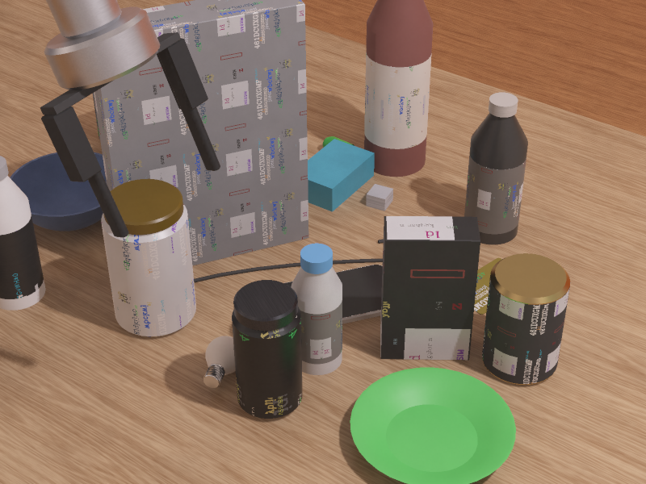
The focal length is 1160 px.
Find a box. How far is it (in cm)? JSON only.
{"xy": [429, 286], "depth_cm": 109.6}
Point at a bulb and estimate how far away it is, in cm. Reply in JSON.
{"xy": [219, 360], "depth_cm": 111.2}
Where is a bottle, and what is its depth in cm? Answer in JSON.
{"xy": [497, 171], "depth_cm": 124.3}
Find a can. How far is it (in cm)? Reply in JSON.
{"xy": [525, 318], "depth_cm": 106.8}
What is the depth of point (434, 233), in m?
1.071
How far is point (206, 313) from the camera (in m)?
1.211
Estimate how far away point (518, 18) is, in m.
3.438
